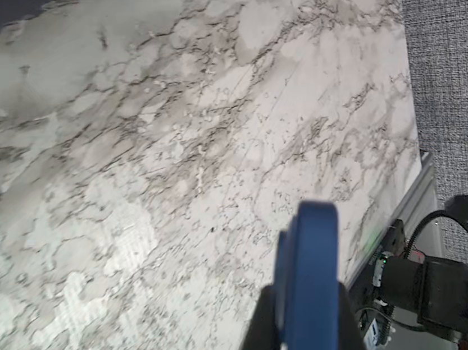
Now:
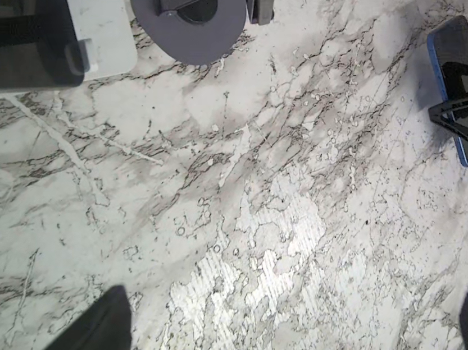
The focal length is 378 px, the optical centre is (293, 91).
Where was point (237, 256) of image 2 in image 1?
[24, 284]
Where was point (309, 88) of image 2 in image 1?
[153, 72]
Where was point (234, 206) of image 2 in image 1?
[24, 218]
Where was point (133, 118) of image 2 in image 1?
out of view
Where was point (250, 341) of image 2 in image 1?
out of view
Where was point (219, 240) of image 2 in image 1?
out of view
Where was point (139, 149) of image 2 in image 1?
out of view
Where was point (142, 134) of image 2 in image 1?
out of view
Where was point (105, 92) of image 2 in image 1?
out of view
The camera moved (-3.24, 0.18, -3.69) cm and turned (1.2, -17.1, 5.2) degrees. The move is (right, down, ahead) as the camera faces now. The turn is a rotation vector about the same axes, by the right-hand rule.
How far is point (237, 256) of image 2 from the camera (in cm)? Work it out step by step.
Same point in image 1: (24, 284)
Lens distortion: small, but non-square pixels can throw off triangulation
Depth by eye ≈ 28.3 cm
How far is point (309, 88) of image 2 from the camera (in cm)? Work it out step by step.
Same point in image 1: (153, 72)
Lens distortion: small
With the camera's turn undone = (153, 72) rotated by (-1.2, 17.1, -5.2) degrees = (271, 88)
Disparity in x = 271 - 309 = -38 px
Pixels from centre = 271 - 293 = -22 px
Depth = (focal length · move right - pixels from centre · move ahead) / disparity = (378 · (-3.24) - (-22) · (-3.69)) / (-38) = (-1224.72 - 81.18) / (-38) = -1305.9 / (-38) = 34.4 cm
